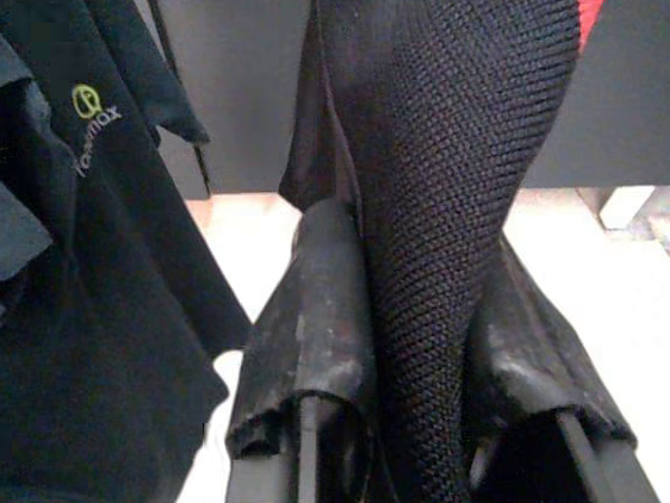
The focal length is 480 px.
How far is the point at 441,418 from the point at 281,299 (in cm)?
2.5

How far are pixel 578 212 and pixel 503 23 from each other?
109.9 cm

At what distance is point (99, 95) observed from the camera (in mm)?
369

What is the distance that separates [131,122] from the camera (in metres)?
0.411

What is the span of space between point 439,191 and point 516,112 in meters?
0.013

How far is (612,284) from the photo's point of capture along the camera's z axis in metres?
0.932

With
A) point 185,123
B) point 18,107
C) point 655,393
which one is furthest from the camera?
point 655,393

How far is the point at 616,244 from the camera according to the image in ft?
3.235

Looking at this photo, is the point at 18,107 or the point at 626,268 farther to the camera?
the point at 626,268

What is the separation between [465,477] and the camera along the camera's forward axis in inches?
2.33

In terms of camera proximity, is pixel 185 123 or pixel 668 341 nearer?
pixel 185 123

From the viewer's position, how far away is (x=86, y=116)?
0.351 metres

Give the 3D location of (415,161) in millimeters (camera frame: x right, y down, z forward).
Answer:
(10, -11, 62)

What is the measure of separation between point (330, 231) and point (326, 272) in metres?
0.011

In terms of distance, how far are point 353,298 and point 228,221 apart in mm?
995

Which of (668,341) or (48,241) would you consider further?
(668,341)

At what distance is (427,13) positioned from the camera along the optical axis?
6.3cm

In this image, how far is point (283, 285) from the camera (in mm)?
66

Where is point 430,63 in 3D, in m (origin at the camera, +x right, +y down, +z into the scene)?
(0.012, -0.024, 0.062)

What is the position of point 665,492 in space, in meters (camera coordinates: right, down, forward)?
(0.474, 0.346, 0.709)

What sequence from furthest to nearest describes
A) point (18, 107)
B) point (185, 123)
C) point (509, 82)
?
point (185, 123) > point (18, 107) > point (509, 82)

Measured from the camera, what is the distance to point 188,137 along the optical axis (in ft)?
1.627
